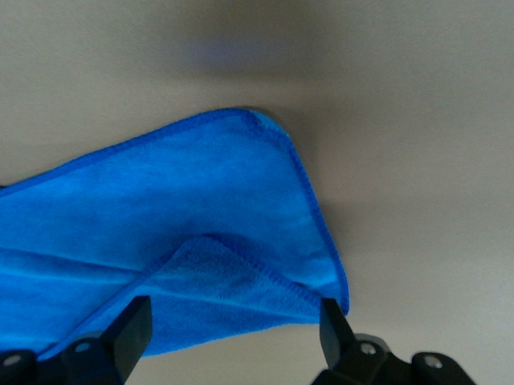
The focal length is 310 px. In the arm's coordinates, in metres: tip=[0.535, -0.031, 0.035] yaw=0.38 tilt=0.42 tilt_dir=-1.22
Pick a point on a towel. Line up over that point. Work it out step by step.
Towel: at (195, 214)
Going straight down, the gripper lands at: (241, 265)
Offset right in the image ≈ -0.025 m
Offset up in the image ≈ 0.034 m
Image right, in the arm's axes = (cos(yaw), sin(yaw)) = (cos(0.38), sin(0.38)) = (0.929, 0.371)
Image up, in the arm's axes = (-sin(yaw), cos(yaw)) = (-0.371, 0.929)
Move = offset right * image right + offset up * image up = -0.025 * (0.929, 0.371) + 0.034 * (-0.371, 0.929) = (-0.036, 0.022) m
Target = tip + move = (0.535, -0.031) + (-0.036, 0.022) = (0.499, -0.009) m
Length of the move = sqrt((-0.036)^2 + 0.022^2) = 0.042 m
Already lined up (within 0.02 m)? 0.042 >= 0.02, so no
